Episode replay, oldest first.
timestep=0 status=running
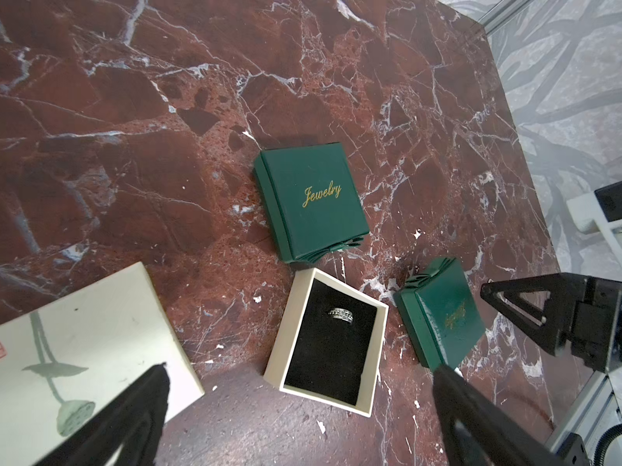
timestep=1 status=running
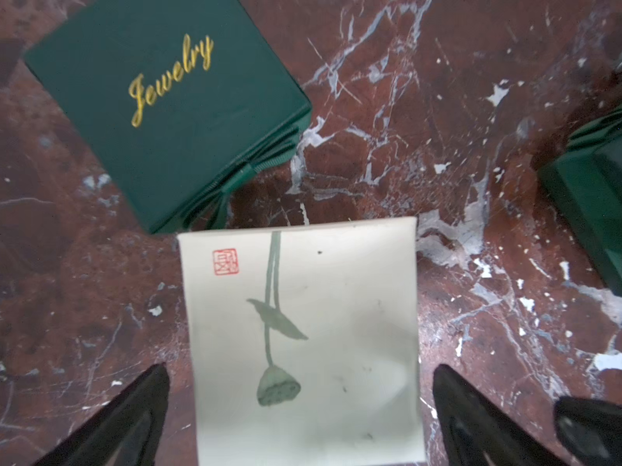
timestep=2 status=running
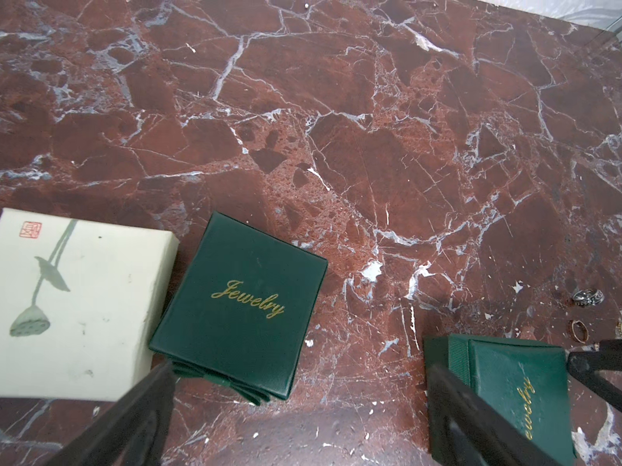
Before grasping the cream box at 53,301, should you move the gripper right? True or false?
false
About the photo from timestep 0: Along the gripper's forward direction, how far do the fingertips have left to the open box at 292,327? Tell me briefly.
Roughly 0.086 m.
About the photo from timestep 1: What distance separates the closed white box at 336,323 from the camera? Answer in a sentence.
That's 0.097 m.
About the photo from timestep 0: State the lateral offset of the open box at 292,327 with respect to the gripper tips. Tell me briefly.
0.008 m to the left, more or less.
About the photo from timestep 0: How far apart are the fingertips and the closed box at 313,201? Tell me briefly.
My estimate: 0.143 m.
